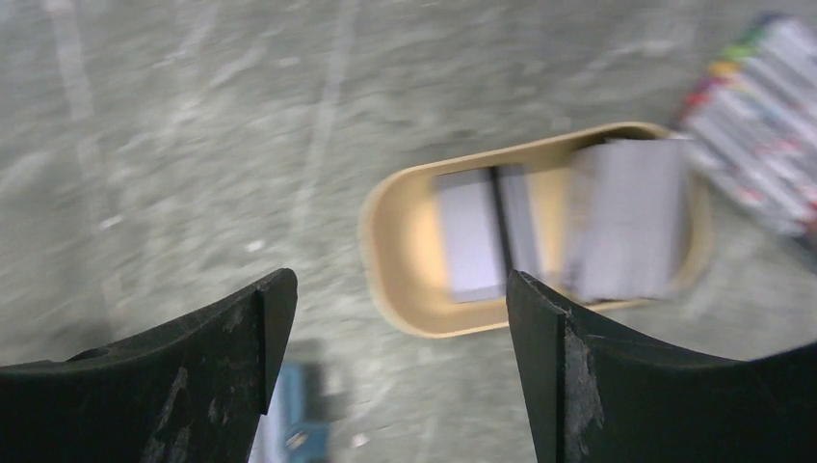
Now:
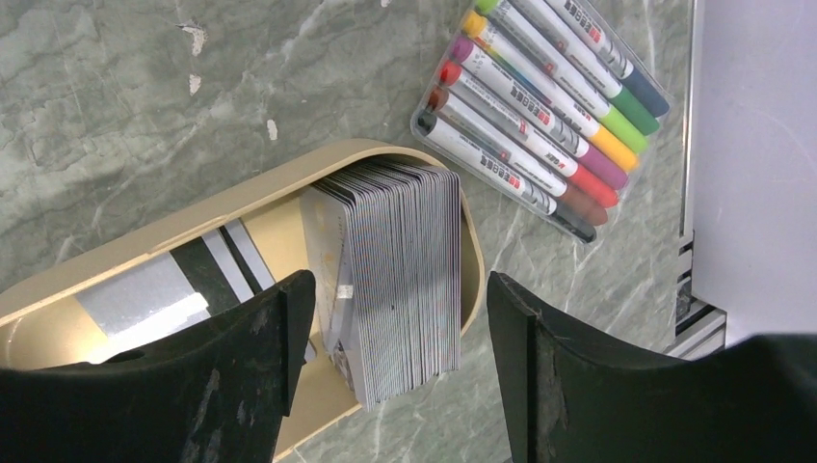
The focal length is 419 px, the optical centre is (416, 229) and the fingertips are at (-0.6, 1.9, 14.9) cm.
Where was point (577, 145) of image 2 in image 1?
out of view
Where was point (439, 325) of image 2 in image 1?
[650, 255]
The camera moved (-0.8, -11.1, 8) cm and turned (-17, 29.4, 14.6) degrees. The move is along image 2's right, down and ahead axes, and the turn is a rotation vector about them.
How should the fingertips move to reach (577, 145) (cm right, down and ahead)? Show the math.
Same point in image 1: out of view, so can't triangulate
Depth ≈ 22.8 cm
Right of the camera = (x - centre x) × depth / focal length = (577 - 416) × 22.8 / 419 = 8.8 cm
Down from the camera = (y - centre y) × depth / focal length = (145 - 229) × 22.8 / 419 = -4.6 cm
Offset = (right, down, depth) - fingertips = (8.8, -4.6, 22.8) - (-0.6, 1.9, 14.9) = (9.4, -6.5, 7.9) cm
If I closed now, would that point be between the fingertips? no
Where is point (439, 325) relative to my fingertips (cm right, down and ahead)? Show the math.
Same point in image 1: (650, 255)
Lens distortion: small
With the camera's turn undone = (650, 255) rotated by (17, -29.4, -14.6) degrees = (403, 103)
Parallax in y = 103 - 325 = -222 px
Pixels from centre = 103 - 229 = -126 px
Depth = (focal length × move down - pixels from centre × move ahead) / parallax = (419 × (-11.1) - (-126) × 8) / (-222) = (-4650.9 - (-1008)) / (-222) = -3642.9 / (-222) = 16.4 cm
Right of the camera = (x - centre x) × depth / focal length = (439 - 416) × 16.4 / 419 = 0.9 cm
Down from the camera = (y - centre y) × depth / focal length = (325 - 229) × 16.4 / 419 = 3.8 cm
Offset = (right, down, depth) - fingertips = (0.9, 3.8, 16.4) - (-0.6, 1.9, 14.9) = (1.5, 1.9, 1.5) cm
If I closed now, would that point be between the fingertips? no
